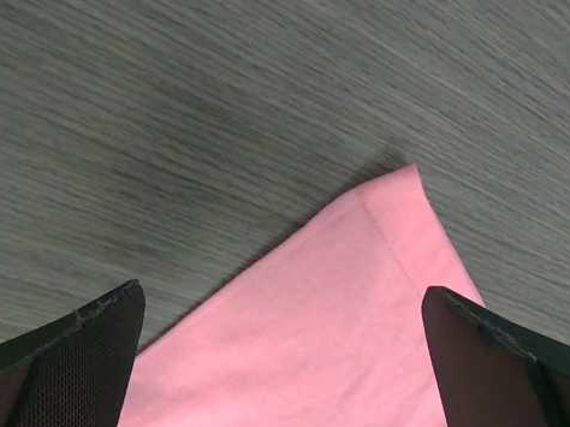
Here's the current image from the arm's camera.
the pink cloth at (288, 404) observed depth	20.2 centimeters.
